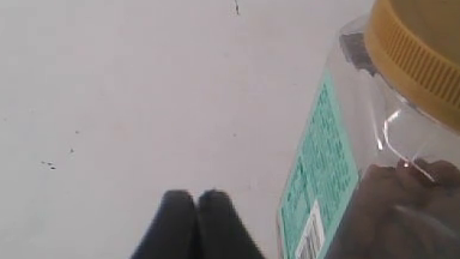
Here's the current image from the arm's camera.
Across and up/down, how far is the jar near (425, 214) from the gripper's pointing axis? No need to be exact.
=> 7cm right, then 4cm down
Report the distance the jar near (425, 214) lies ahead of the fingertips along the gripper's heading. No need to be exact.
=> about 6cm
